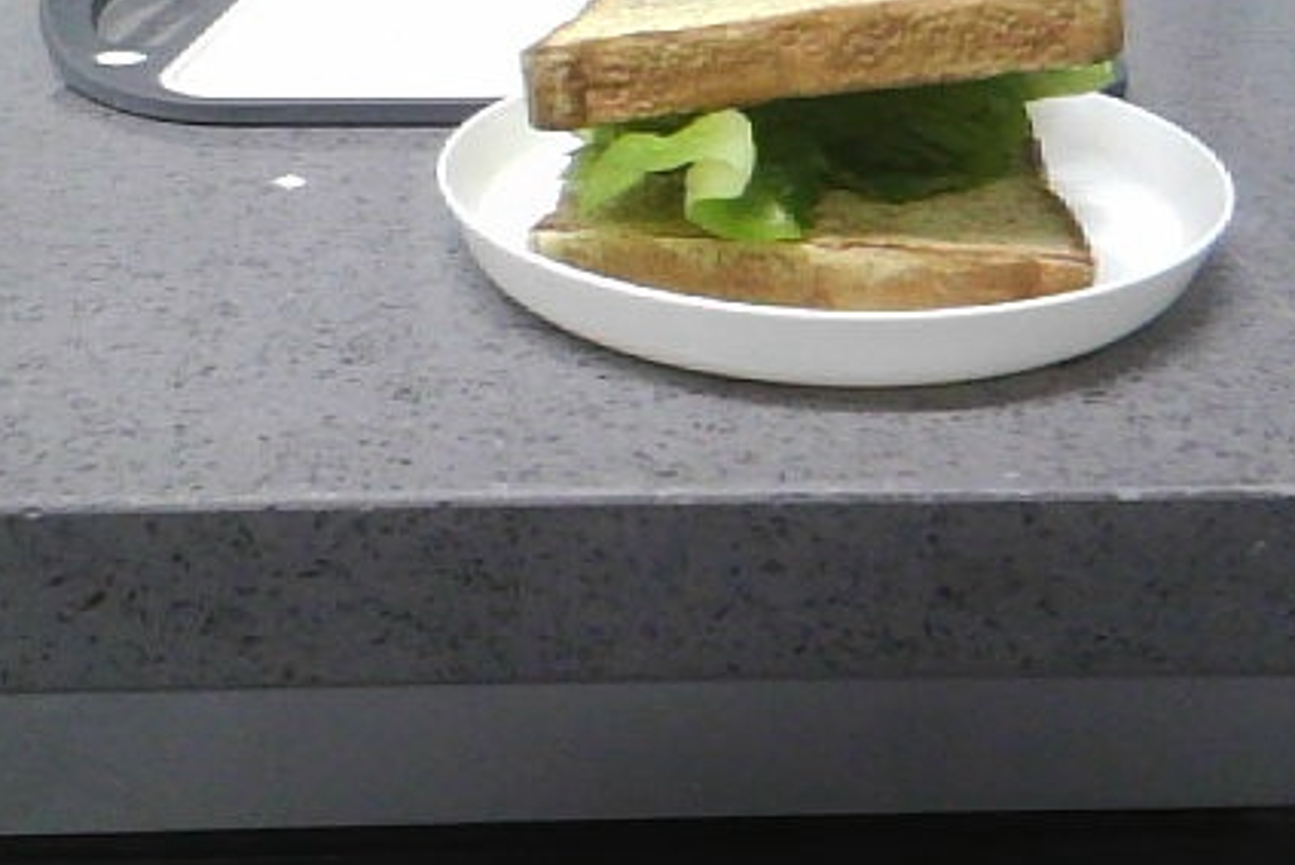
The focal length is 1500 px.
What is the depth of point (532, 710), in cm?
30.3
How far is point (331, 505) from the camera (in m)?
0.26
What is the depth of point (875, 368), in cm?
28.2
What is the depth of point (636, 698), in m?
0.30
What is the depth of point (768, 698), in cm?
30.3
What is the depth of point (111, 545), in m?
0.26
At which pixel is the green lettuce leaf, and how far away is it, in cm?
(978, 142), 34.0 cm
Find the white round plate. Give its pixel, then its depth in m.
(1143, 184), 0.376 m
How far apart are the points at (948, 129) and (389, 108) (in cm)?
18.2
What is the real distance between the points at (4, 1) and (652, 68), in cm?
70.9
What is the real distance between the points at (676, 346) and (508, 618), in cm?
6.1
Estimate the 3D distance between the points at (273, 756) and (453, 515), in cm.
8.1
